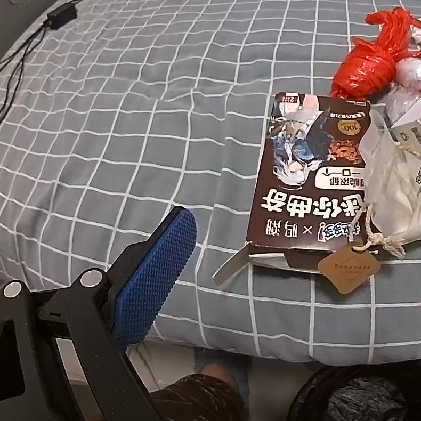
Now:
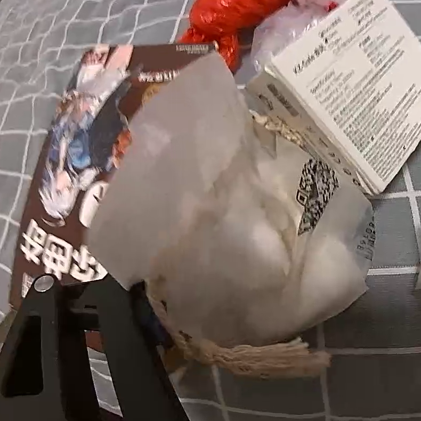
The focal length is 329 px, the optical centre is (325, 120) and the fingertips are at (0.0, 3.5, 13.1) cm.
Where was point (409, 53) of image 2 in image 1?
out of view
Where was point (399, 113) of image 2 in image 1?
out of view
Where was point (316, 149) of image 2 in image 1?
out of view
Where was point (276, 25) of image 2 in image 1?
[395, 97]
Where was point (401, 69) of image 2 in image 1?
out of view
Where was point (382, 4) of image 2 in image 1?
out of view
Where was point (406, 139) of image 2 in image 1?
out of view
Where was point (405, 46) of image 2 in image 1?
out of view
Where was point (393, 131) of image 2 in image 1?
out of view
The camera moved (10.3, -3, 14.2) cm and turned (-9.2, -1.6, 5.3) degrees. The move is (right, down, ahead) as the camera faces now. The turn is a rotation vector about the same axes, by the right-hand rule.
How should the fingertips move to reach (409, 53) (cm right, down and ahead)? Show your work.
Match in image 1: out of view, so can't triangulate
Depth by eye ≈ 14.8 cm
Right of the camera ≈ 3.9 cm
Down from the camera ≈ -3.2 cm
From the fingertips = (right, down, depth) - fingertips = (3.9, -3.2, 14.8) - (0.0, 3.5, 13.1) = (3.9, -6.7, 1.7) cm
Between the fingers? no
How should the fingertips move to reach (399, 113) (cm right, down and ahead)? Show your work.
Match in image 1: out of view, so can't triangulate
Depth by eye ≈ 14.0 cm
Right of the camera = (x - centre x) × depth / focal length = (399 - 325) × 14.0 / 329 = 3.1 cm
Down from the camera = (y - centre y) × depth / focal length = (113 - 120) × 14.0 / 329 = -0.3 cm
From the fingertips = (right, down, depth) - fingertips = (3.1, -0.3, 14.0) - (0.0, 3.5, 13.1) = (3.1, -3.8, 0.9) cm
Between the fingers? no
